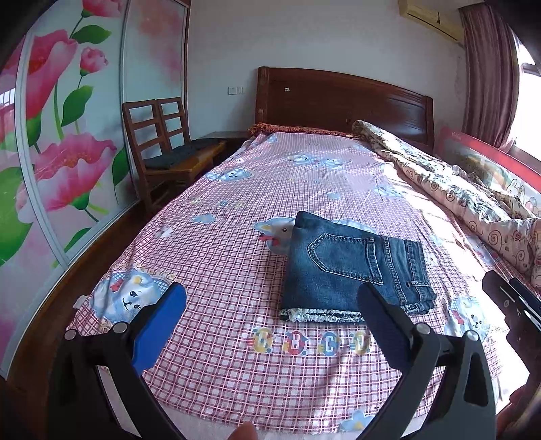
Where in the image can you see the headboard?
[338,101]

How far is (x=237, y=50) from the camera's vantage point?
145.2cm

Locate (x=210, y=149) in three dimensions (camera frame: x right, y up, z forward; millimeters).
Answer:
(-410, 534, 1321)

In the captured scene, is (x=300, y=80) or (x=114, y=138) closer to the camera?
(x=114, y=138)

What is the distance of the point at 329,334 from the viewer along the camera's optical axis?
0.270 metres

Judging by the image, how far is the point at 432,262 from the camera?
0.396 meters

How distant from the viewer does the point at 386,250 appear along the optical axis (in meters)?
0.379

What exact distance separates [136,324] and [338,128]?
6.486 ft

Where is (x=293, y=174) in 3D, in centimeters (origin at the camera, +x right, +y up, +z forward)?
(9.6, 21.5, 82.3)

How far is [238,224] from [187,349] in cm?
32.1

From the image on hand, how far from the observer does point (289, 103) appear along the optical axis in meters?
1.629

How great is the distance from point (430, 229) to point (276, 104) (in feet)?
5.431

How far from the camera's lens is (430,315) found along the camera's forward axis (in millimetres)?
275

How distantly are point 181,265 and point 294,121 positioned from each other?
1717 mm

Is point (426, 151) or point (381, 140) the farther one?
point (426, 151)

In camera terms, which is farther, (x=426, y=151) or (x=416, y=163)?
(x=426, y=151)

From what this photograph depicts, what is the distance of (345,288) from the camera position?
30.8cm

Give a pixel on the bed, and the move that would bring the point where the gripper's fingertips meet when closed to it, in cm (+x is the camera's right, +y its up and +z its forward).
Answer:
(216, 257), offset (-10.7, -2.4, 27.4)

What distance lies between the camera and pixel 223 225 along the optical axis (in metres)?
0.494
